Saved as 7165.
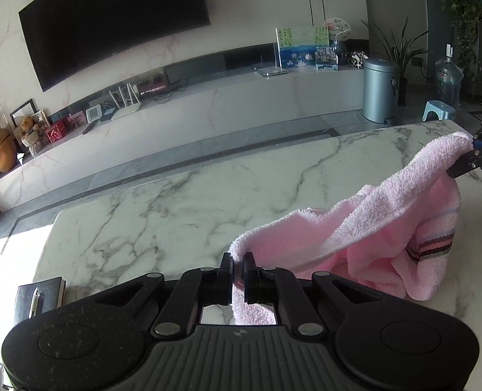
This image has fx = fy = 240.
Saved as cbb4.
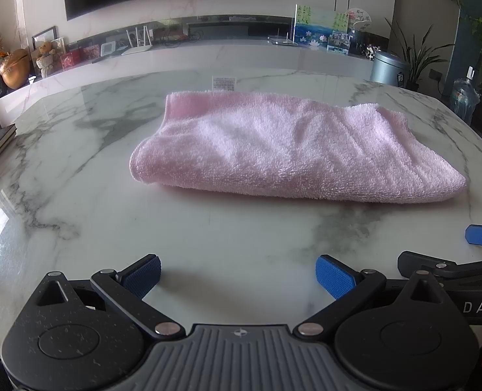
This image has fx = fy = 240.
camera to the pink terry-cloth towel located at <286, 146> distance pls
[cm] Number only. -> 19.9
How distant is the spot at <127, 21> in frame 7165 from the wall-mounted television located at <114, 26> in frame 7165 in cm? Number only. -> 8.3
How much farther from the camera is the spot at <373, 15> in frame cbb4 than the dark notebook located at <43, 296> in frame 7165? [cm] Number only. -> 90.0
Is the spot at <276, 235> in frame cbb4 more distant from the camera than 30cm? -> no
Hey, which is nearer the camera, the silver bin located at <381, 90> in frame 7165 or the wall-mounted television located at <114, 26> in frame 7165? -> wall-mounted television
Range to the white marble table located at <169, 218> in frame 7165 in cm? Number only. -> 39.3
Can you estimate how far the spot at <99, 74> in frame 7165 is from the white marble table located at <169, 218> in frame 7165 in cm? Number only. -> 142.9
